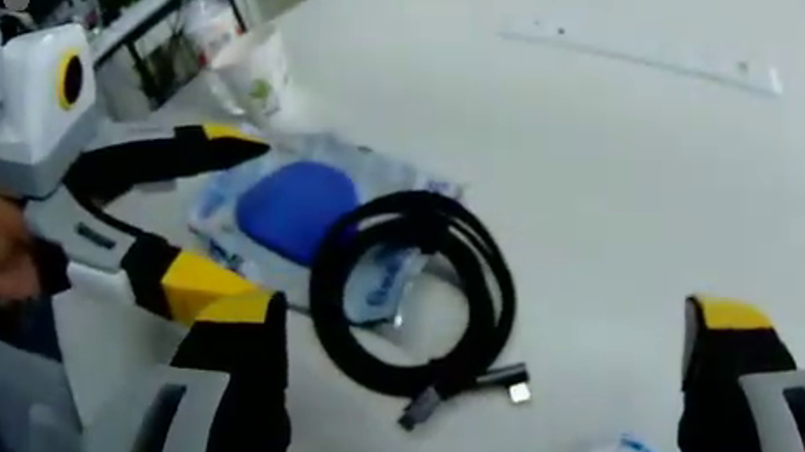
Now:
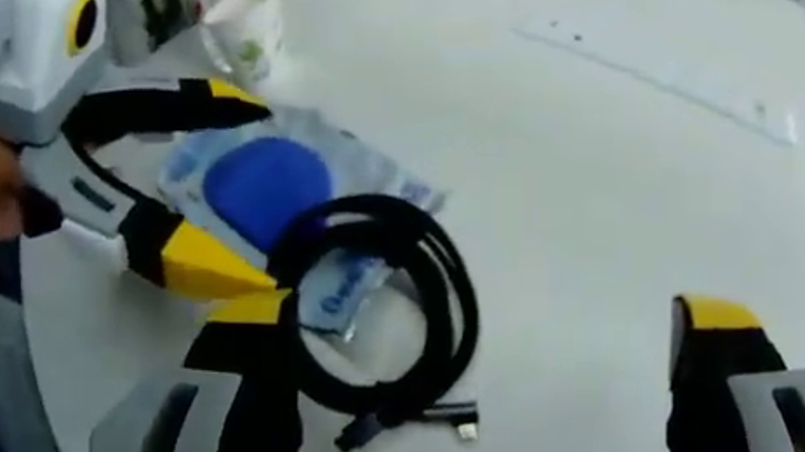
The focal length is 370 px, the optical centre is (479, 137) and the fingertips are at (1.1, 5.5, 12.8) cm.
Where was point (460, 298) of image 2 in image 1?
[494, 271]
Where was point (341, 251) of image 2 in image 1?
[377, 248]
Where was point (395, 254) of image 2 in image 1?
[429, 241]
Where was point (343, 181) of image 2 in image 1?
[369, 190]
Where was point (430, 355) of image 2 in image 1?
[474, 327]
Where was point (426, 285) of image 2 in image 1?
[462, 265]
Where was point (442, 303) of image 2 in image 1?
[478, 278]
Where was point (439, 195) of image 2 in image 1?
[458, 188]
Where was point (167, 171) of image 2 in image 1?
[198, 209]
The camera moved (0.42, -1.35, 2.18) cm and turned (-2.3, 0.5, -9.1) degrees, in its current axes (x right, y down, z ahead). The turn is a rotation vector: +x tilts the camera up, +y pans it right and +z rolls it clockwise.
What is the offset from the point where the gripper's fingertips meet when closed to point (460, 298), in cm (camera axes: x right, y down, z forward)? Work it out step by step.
Match in image 1: (494, 271)
Lens distortion: too large to triangulate
Estimated depth ≈ 15.3 cm
Right of the camera ≈ -0.9 cm
Down from the camera ≈ 7.2 cm
From the fingertips = (right, down, depth) − fingertips = (-0.9, 7.2, 15.3) − (1.1, 5.5, 12.8) = (-2.0, 1.7, 2.5) cm
Would the fingertips close on that exact spot? no
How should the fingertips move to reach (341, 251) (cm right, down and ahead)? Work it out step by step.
Match in image 1: (377, 248)
Lens distortion: too large to triangulate
Estimated depth ≈ 17.4 cm
Right of the camera ≈ -7.1 cm
Down from the camera ≈ 5.8 cm
From the fingertips = (right, down, depth) − fingertips = (-7.1, 5.8, 17.4) − (1.1, 5.5, 12.8) = (-8.2, 0.3, 4.6) cm
Would the fingertips close on that exact spot? no
